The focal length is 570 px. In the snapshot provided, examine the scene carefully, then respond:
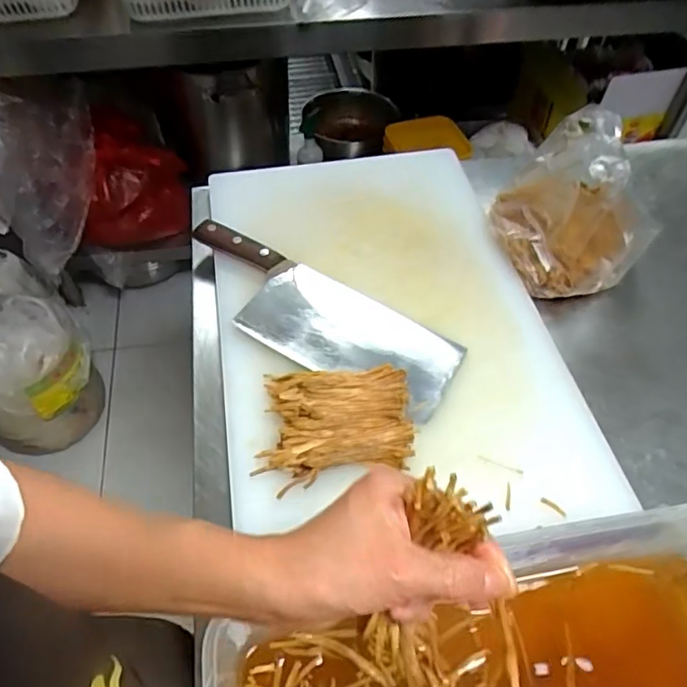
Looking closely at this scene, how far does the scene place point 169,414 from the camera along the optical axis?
5.211 feet

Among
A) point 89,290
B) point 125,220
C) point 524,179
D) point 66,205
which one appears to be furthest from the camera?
point 89,290

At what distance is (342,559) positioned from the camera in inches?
10.78

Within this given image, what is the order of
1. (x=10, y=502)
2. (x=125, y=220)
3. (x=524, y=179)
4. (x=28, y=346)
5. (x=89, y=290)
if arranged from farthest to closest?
(x=89, y=290) → (x=125, y=220) → (x=28, y=346) → (x=524, y=179) → (x=10, y=502)

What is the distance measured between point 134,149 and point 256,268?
1010mm

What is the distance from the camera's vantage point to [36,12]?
110.9 cm

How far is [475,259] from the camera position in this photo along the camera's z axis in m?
0.677

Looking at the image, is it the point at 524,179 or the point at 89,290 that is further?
the point at 89,290

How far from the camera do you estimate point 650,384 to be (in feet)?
2.020

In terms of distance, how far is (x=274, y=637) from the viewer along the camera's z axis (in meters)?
0.401

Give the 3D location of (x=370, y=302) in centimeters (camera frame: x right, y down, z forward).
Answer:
(2.9, -4.5, 62.3)

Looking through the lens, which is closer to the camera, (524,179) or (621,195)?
(621,195)

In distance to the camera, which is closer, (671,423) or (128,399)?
(671,423)

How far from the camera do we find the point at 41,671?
0.261 meters

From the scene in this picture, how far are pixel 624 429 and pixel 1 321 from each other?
1240 millimetres

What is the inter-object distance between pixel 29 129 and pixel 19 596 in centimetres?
118.0

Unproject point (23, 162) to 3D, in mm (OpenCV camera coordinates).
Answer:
(-690, -391, 1202)

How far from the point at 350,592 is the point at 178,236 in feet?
4.783

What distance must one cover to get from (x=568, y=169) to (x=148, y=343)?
1262mm

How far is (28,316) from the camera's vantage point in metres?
1.309

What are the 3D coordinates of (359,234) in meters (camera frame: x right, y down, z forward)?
(0.020, -0.137, 0.715)

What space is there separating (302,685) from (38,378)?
3.295 ft

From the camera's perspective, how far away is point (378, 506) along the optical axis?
0.956ft
